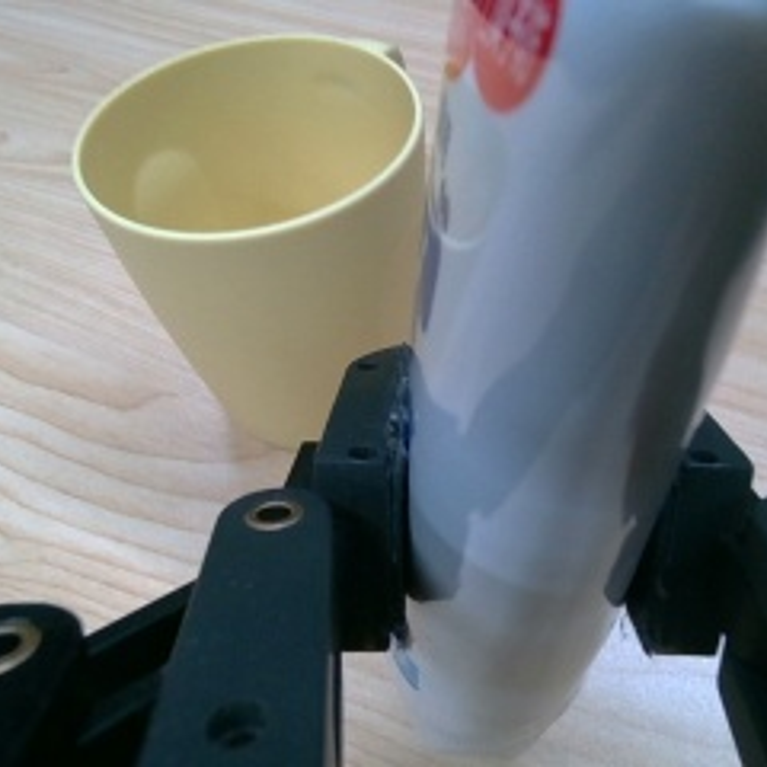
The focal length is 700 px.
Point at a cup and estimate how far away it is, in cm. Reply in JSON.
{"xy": [247, 161], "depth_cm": 21.6}
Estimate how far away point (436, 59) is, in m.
0.378
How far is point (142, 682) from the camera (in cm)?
6.5
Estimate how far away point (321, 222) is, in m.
0.148
